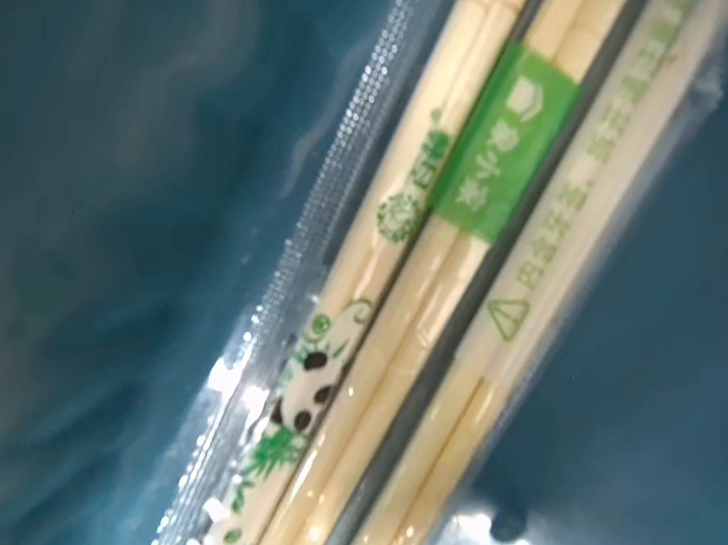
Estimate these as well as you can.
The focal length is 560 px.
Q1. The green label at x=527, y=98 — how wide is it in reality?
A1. The green label at x=527, y=98: about 1.3 cm.

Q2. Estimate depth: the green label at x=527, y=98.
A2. The green label at x=527, y=98 sits about 8.5 cm away.

